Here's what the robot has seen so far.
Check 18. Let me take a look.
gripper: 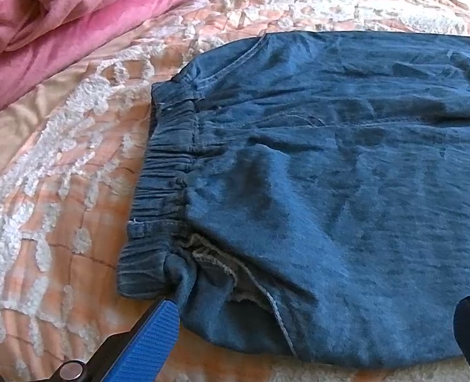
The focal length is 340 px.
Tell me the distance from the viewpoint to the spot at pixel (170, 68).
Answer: 37.4 centimetres.
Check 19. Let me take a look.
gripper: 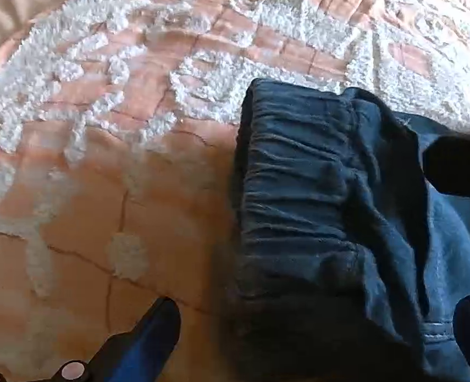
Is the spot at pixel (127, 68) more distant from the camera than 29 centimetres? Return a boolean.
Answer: False
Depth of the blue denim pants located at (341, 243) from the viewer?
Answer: 10.0 centimetres.
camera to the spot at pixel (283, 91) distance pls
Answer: 11.9 centimetres.
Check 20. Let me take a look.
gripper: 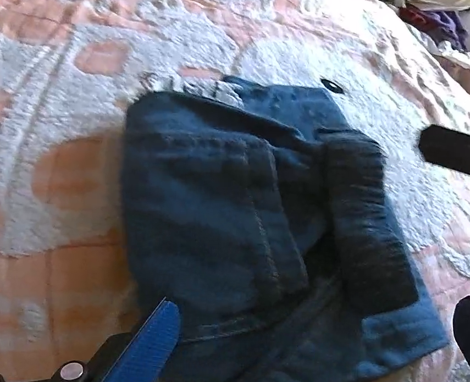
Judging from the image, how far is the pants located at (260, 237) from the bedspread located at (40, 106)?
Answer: 18.9 centimetres.
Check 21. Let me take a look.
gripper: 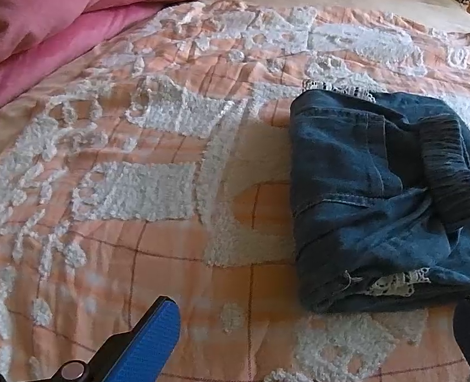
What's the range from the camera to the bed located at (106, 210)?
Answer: 26.1 centimetres.
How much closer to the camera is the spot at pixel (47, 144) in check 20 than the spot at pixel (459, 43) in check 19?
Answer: 12.6 centimetres.
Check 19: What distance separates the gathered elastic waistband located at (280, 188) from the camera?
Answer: 10.4 centimetres.
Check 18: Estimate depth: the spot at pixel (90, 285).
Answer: 20.5 centimetres.
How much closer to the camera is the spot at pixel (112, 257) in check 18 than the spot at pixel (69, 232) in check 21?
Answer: 3.2 centimetres.
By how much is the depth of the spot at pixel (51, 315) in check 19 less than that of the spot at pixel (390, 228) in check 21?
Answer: 7.1 centimetres.
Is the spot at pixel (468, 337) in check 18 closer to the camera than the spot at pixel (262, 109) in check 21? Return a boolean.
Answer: True
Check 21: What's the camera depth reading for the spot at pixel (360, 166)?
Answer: 22.2 centimetres.
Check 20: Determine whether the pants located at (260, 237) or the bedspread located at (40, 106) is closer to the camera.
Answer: The pants.
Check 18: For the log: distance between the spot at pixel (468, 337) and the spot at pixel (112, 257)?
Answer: 20.2 centimetres.
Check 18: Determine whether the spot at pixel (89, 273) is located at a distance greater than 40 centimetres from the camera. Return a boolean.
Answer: False
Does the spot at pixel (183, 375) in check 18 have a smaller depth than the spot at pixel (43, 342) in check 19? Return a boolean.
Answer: False
